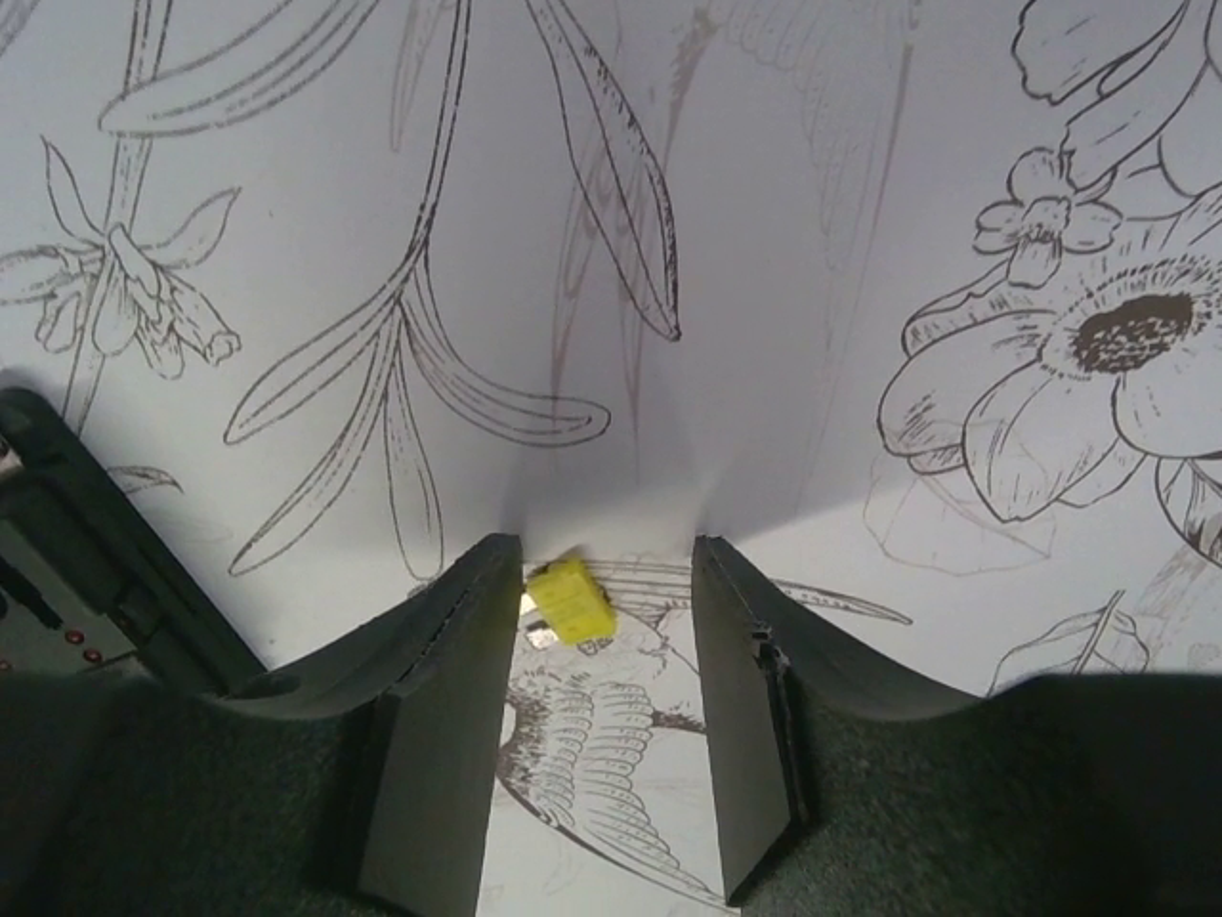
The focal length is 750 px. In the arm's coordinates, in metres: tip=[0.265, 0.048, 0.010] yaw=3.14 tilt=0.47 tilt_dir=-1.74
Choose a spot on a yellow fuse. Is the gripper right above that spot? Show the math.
Yellow fuse: pixel (562, 587)
Going straight down, the gripper lands at: (587, 541)
Offset right in the image ≈ -0.006 m
Offset up in the image ≈ -0.010 m
Image right, in the arm's axes = (cos(yaw), sin(yaw)) = (cos(3.14), sin(3.14)) = (-1.000, 0.002)
Image up, in the arm's axes = (-sin(yaw), cos(yaw)) = (-0.002, -1.000)
Move = offset right × image right + offset up × image up = -0.006 × (-1.000, 0.002) + (-0.010) × (-0.002, -1.000) = (0.006, 0.010) m
New position = tip + move = (0.265, 0.048) + (0.006, 0.010) = (0.271, 0.058) m
Length of the move = √(0.006² + 0.010²) = 0.012 m
Lined up (within 0.02 m)? 0.012 < 0.02, so yes
